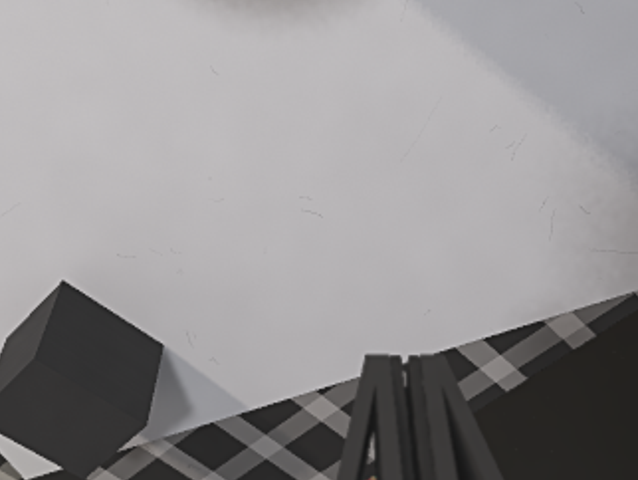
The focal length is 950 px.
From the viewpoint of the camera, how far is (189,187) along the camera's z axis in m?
0.301

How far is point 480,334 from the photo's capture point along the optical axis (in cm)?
33.4

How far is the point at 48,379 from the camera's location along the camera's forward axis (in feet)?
0.967

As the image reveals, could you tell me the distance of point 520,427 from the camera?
2.339ft

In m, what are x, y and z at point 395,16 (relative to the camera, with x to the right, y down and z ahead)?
(0.021, -0.062, 0.268)

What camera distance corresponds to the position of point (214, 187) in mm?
300

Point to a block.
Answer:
[72, 381]

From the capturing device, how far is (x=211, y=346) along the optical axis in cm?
33.8

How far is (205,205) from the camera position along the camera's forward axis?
0.998ft

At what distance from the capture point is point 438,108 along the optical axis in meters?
0.284
